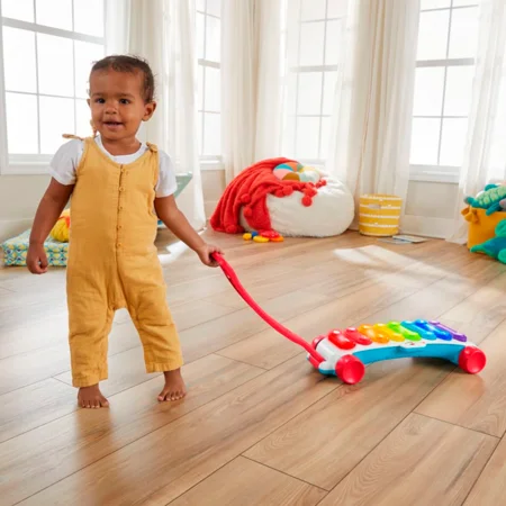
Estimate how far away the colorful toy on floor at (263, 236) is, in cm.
366.8
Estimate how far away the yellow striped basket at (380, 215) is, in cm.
400.0
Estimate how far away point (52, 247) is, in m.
2.699
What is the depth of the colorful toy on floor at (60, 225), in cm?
286.1
